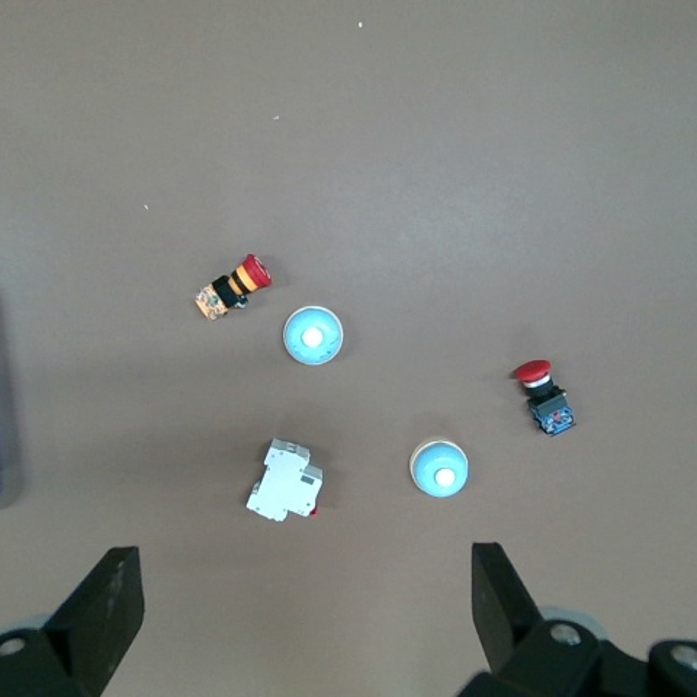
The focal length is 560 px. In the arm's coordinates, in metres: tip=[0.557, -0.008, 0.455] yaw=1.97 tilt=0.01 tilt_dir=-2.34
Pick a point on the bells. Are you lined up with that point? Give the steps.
Bells: at (314, 336)
Going straight down, the gripper lands at: (330, 359)
Offset right in the picture ≈ -0.016 m
Offset up in the picture ≈ 0.029 m
Picture right, in the arm's axes = (cos(yaw), sin(yaw)) = (cos(1.97), sin(1.97)) = (-0.389, 0.921)
Picture up, in the arm's axes = (-sin(yaw), cos(yaw)) = (-0.921, -0.389)
Move = offset right × picture right + offset up × picture up = -0.016 × (-0.389, 0.921) + 0.029 × (-0.921, -0.389) = (-0.020, -0.026) m
Goal = tip + move = (0.557, -0.008) + (-0.020, -0.026) = (0.537, -0.034) m
Distance to move = √((-0.020)² + (-0.026)²) = 0.033 m
Lined up (within 0.02 m)? 0.033 ≥ 0.02, so no
